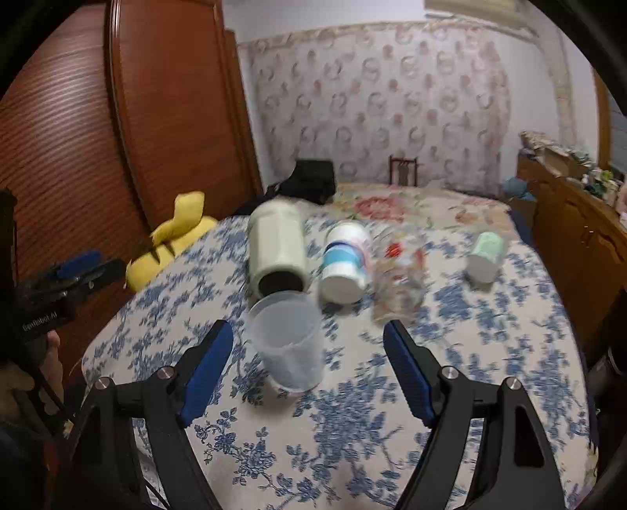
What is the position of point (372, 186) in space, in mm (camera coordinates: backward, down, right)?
(-1464, -498, 417)

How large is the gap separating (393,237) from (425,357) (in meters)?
0.227

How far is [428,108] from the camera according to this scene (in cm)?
154.3

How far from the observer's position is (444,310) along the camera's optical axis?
25.5 cm

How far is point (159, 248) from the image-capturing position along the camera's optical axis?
0.700 metres

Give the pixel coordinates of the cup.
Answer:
[288, 345]

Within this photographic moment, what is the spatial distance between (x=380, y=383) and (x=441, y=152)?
2.161 meters

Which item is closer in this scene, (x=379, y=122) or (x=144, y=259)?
(x=144, y=259)

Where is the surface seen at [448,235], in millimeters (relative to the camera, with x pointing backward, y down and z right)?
(-379, -50, 254)

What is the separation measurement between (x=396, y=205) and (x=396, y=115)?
3.816ft

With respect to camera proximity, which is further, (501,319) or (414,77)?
(414,77)

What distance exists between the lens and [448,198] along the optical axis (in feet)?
3.896

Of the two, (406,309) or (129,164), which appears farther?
(129,164)

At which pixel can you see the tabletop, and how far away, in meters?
[489, 353], 0.193 meters

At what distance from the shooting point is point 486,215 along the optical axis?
37.94 inches

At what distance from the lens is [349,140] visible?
202.0cm

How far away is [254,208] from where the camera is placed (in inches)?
49.55

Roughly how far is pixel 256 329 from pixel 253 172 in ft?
5.210

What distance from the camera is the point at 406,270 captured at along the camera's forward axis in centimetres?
24.9
